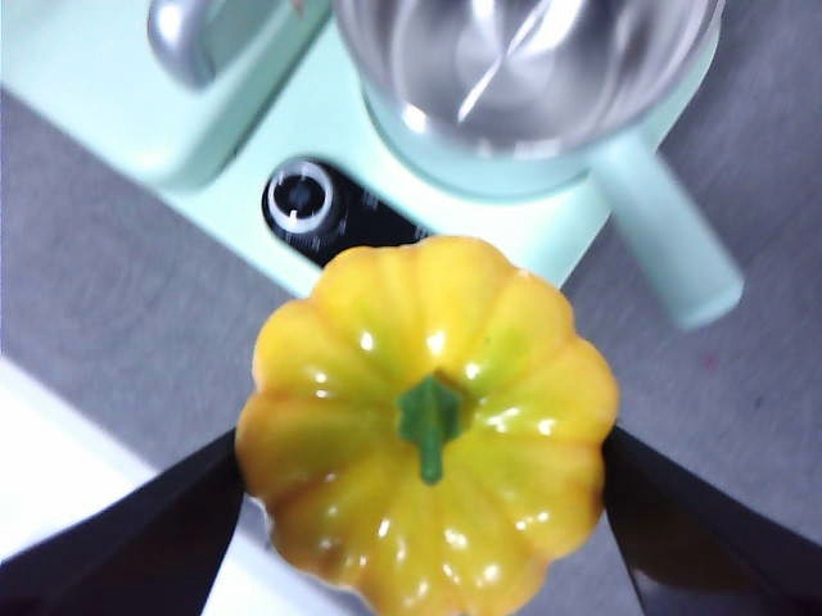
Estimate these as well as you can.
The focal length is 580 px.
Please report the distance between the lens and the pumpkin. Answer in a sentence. Along the camera's viewing axis, the pumpkin is 10.0cm out.
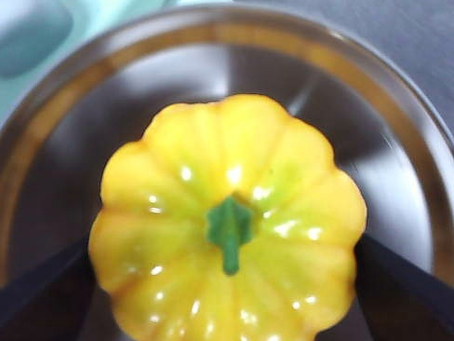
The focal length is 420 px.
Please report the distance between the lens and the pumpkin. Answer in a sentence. Along the camera's viewing axis, the pumpkin is 10.3cm out.
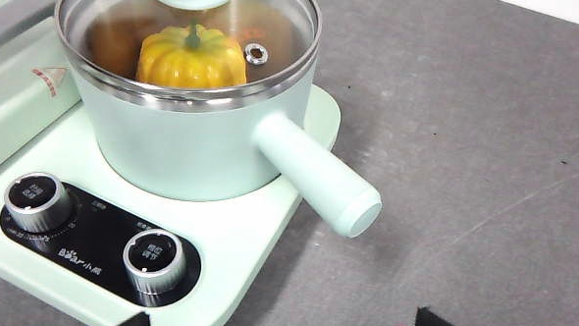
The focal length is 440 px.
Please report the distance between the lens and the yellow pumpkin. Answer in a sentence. Along the camera's viewing axis, the yellow pumpkin is 31.0cm out.
